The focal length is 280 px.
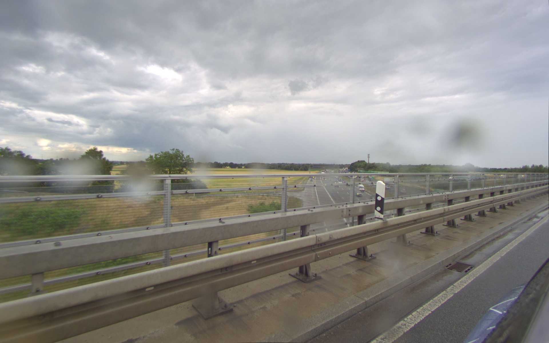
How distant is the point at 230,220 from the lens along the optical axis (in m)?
44.3

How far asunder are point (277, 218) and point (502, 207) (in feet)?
121

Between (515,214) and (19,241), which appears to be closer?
(515,214)

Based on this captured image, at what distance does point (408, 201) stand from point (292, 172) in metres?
2.31

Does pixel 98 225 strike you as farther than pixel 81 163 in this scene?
No

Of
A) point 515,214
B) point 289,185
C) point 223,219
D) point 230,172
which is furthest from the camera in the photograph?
point 223,219

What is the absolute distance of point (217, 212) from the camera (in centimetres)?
5706

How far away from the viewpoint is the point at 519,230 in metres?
6.92

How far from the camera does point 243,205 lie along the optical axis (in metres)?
65.9

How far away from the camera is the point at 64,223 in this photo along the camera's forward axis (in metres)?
51.6

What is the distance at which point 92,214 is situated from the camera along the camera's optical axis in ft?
177

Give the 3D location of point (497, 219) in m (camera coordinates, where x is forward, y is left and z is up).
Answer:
(7.93, -6.34, -1.38)

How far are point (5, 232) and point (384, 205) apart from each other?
68438mm

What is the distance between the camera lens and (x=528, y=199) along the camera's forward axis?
12.9m

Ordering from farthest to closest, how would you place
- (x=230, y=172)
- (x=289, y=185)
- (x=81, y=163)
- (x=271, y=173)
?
(x=81, y=163), (x=289, y=185), (x=271, y=173), (x=230, y=172)

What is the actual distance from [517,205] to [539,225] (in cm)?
396

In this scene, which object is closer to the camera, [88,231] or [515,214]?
[515,214]

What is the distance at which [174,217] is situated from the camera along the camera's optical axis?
51474 mm

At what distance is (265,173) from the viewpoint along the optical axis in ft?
14.7

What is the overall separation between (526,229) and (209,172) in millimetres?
7978

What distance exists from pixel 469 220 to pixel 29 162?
321ft

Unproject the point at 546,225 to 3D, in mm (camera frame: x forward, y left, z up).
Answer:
(7455, -7240, -1457)

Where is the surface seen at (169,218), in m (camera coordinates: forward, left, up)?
(49.22, 17.61, -8.40)
